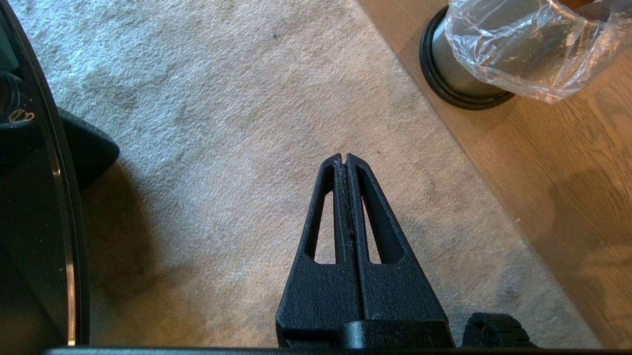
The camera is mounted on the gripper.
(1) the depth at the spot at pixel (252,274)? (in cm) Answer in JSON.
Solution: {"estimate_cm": 64.0}
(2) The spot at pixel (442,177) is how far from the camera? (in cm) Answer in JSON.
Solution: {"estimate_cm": 65.4}
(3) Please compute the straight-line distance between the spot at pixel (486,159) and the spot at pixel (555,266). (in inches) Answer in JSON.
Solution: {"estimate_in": 10.2}
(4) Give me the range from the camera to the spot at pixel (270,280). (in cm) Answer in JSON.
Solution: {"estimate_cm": 64.0}
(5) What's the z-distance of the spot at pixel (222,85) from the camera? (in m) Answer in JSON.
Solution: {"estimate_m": 0.655}
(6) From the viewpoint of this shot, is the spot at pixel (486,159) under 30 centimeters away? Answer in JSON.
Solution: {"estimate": false}
